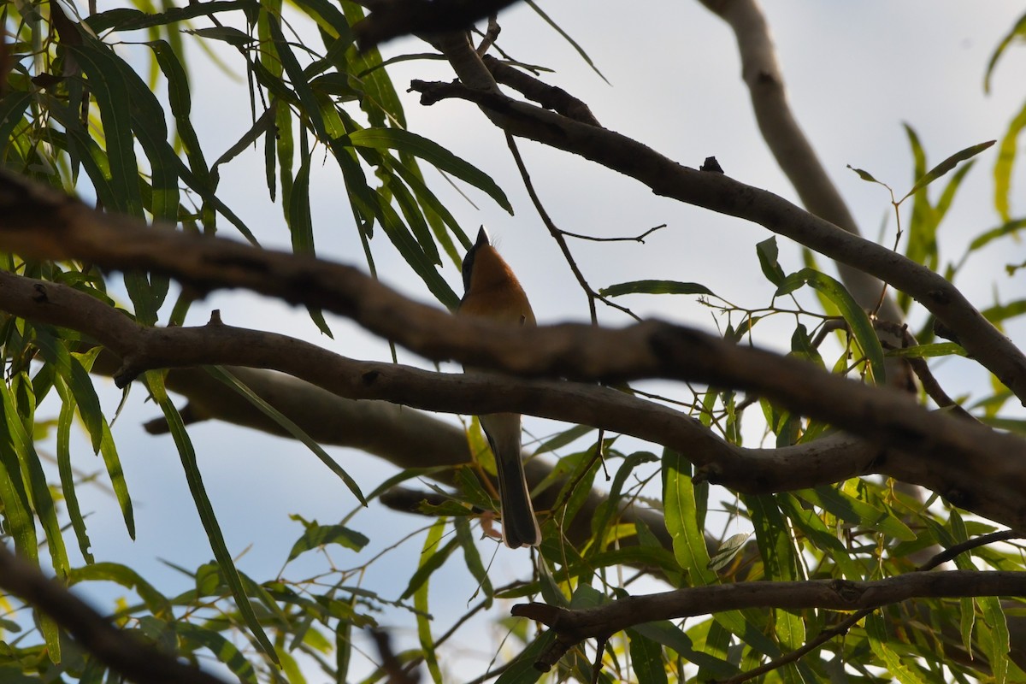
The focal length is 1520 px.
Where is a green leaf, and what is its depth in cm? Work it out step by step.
Pixel: (207, 512)
Edges: (150, 370), (275, 662)
Size in pixels = sqrt((275 - 150)^2 + (662 - 370)^2) = 318 px
True size ≈ 14.9 cm
Distance = focal length * true size / size in pixels = 1520 * 14.9 / 318 = 71.2 cm
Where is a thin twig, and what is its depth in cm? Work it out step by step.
Pixel: (615, 239)
Edges: (563, 234), (665, 227)
Size in pixels = sqrt((665 - 563)^2 + (234 - 227)^2) = 102 px
True size ≈ 5.0 cm
Distance = focal length * true size / size in pixels = 1520 * 5.0 / 102 = 74.5 cm
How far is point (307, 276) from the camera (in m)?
0.448
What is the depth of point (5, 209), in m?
0.441
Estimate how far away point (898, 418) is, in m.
0.448
